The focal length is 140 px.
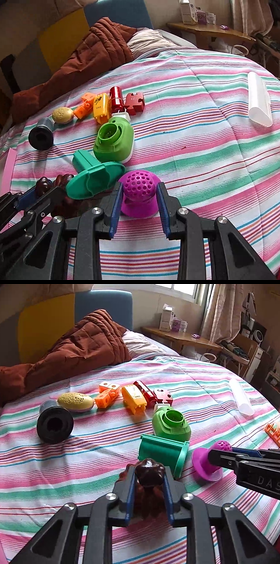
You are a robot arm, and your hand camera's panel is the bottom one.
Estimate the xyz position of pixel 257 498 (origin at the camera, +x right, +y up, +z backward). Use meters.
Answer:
(0.178, -0.111, -0.129)

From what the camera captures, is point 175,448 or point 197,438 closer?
point 175,448

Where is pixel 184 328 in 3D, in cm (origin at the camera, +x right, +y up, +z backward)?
(41.5, 96.2, -108.2)

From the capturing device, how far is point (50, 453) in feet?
0.557

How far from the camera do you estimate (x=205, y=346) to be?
31.92 inches

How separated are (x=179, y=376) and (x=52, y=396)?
0.331 meters

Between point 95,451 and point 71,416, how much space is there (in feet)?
0.206

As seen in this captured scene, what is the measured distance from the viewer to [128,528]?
0.115m

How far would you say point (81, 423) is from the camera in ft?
0.717

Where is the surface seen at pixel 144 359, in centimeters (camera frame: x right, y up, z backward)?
(1.3, 22.3, -44.3)

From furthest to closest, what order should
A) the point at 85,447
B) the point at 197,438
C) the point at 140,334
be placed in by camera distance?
the point at 140,334 → the point at 197,438 → the point at 85,447

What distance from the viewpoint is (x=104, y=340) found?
0.358 m

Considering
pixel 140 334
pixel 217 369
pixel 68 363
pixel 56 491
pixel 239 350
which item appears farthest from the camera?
pixel 239 350

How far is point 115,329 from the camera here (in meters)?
0.412

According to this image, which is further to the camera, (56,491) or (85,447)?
(85,447)

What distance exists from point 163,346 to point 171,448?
64.3 cm

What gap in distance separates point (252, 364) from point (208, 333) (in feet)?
3.064

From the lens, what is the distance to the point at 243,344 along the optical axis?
123.9 cm

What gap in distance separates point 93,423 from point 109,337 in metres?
0.312

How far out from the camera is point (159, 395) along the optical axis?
0.871 feet

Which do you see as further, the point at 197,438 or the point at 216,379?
the point at 216,379

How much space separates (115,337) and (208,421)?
0.381m

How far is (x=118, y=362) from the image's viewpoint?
397 millimetres
